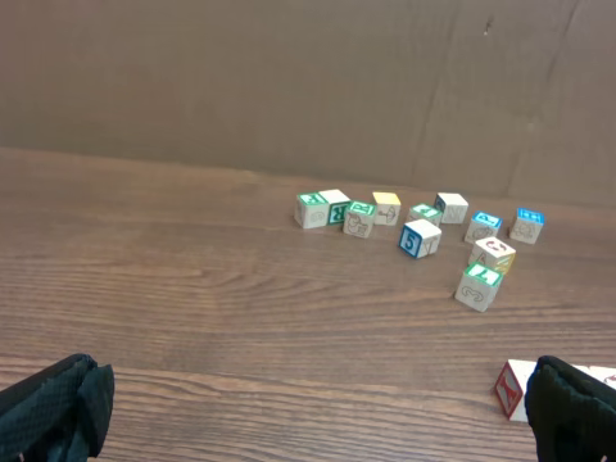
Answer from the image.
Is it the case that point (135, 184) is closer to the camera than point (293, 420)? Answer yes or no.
No.
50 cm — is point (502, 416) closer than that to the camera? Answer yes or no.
Yes.
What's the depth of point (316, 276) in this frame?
40.9 cm, roughly.
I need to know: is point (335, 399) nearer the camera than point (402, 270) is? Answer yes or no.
Yes.
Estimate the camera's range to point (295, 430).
The camera is 26.5 cm from point (295, 430).
